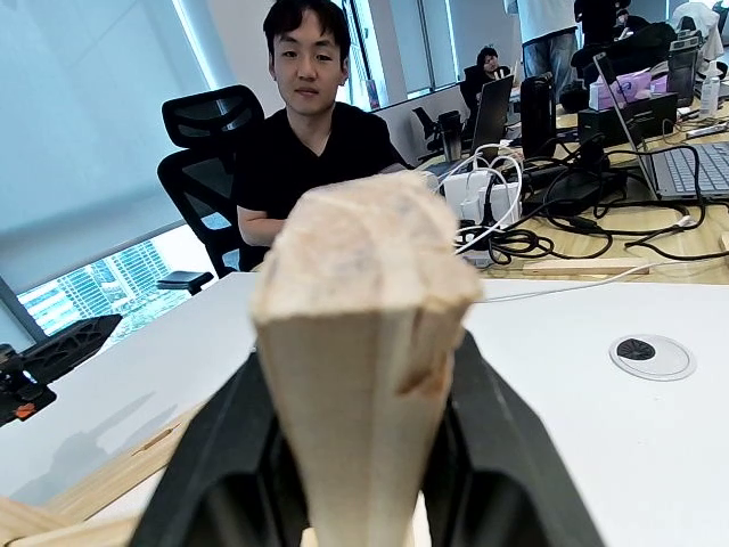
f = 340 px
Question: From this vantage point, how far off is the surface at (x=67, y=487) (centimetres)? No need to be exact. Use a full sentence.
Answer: The distance from the camera to the surface at (x=67, y=487) is 35 cm.

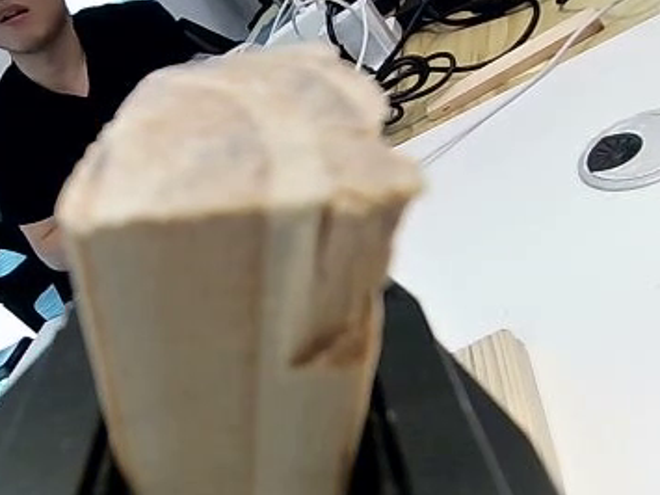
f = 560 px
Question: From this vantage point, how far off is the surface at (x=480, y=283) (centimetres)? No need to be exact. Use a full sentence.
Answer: The distance from the camera to the surface at (x=480, y=283) is 32 cm.

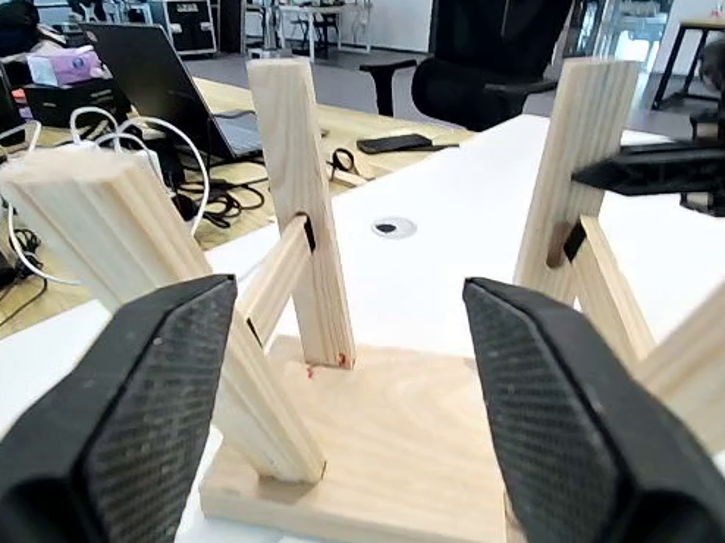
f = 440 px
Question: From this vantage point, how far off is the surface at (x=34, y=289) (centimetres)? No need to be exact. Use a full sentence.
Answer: The distance from the camera to the surface at (x=34, y=289) is 47 cm.

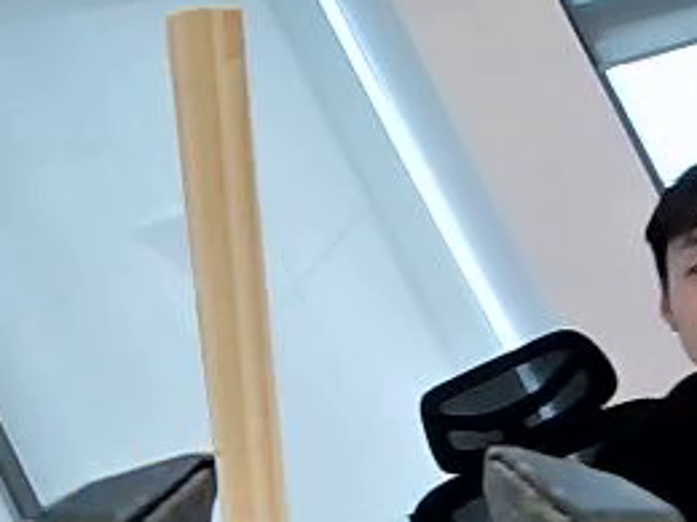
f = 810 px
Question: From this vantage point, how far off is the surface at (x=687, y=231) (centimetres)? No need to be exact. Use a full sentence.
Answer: The distance from the camera to the surface at (x=687, y=231) is 84 cm.

